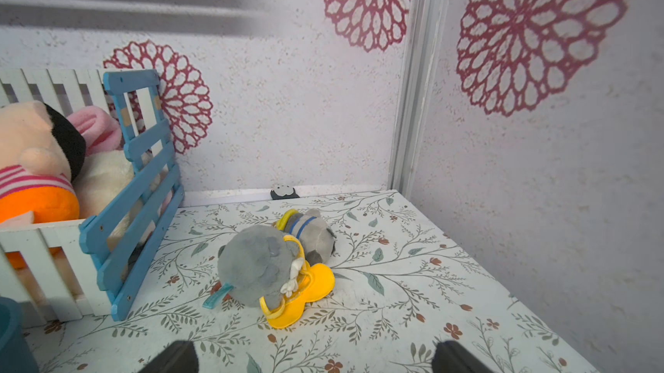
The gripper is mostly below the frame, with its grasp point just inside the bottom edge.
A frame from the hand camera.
- Distance, please: fingertips to the small plush at pixel (306, 226). Tell me briefly.
- roughly 9.0 inches
